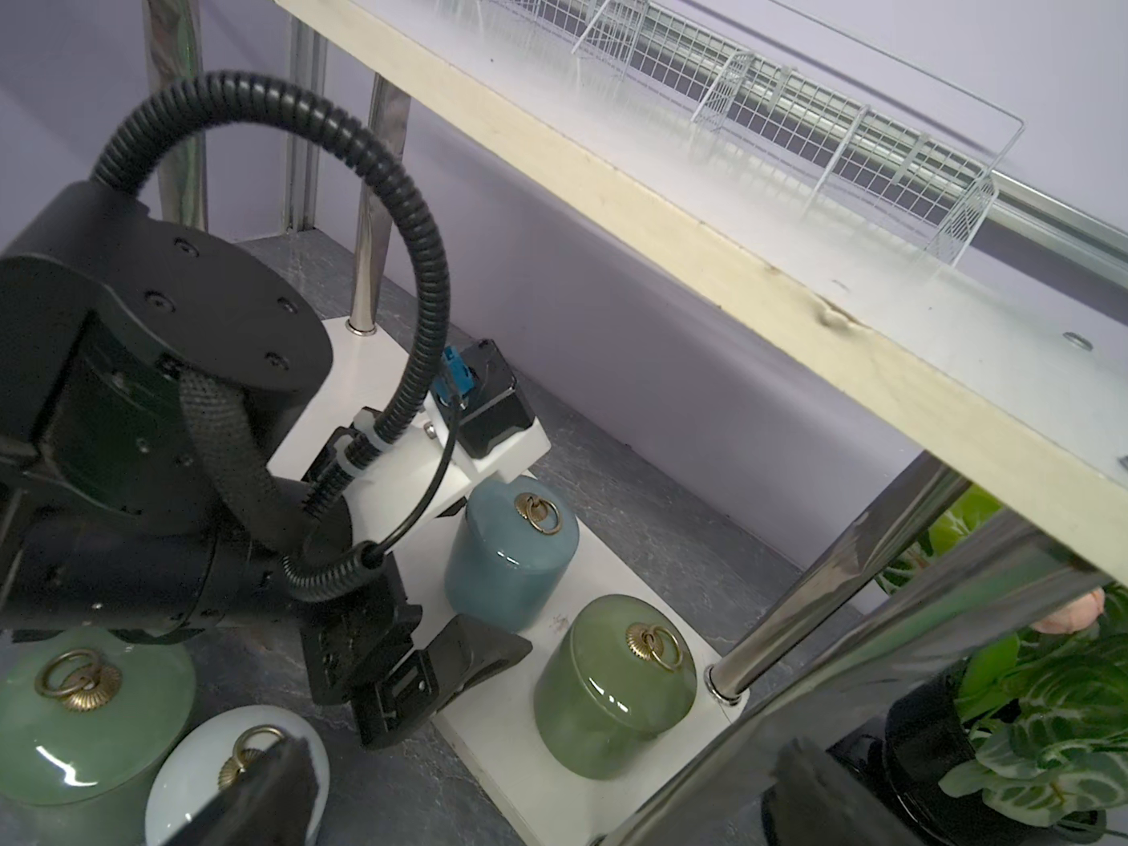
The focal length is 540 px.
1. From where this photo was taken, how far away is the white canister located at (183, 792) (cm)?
23.7
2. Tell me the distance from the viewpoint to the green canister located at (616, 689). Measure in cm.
28.3
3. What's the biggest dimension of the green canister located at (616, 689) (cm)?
10.1
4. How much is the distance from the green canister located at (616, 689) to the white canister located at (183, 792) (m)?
0.205
